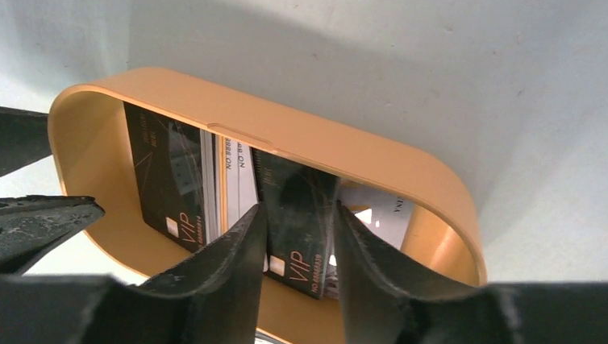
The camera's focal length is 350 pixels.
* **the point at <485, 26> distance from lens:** 0.116 metres
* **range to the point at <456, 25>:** 0.118 metres
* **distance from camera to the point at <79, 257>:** 0.288 metres
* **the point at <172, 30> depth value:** 0.157 metres
